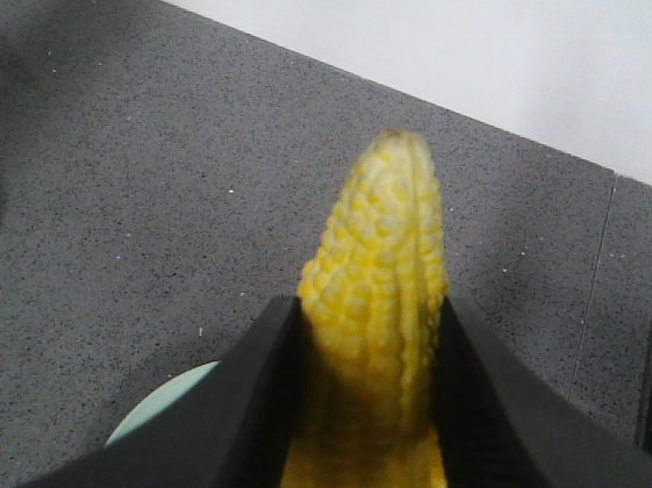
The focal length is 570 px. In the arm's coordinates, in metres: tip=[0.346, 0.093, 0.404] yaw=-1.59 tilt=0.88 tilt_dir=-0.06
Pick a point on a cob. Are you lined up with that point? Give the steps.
Cob: at (373, 287)
Going straight down, the gripper lands at: (370, 340)
Gap right in the picture ≈ -0.001 m
Gap up in the picture ≈ 0.003 m
Picture right, in the arm's axes = (cos(yaw), sin(yaw)) = (cos(-1.59), sin(-1.59)) = (-0.019, -1.000)
Picture up, in the arm's axes = (-sin(yaw), cos(yaw)) = (1.000, -0.019)
Move = gap right · picture right + gap up · picture up = -0.001 · (-0.019, -1.000) + 0.003 · (1.000, -0.019) = (0.003, 0.001) m
Target = tip + move = (0.346, 0.093) + (0.003, 0.001) = (0.349, 0.094) m
Length of the move = √(0.003² + 0.001²) = 0.003 m
Lined up (within 0.02 m)? 0.003 < 0.02, so yes
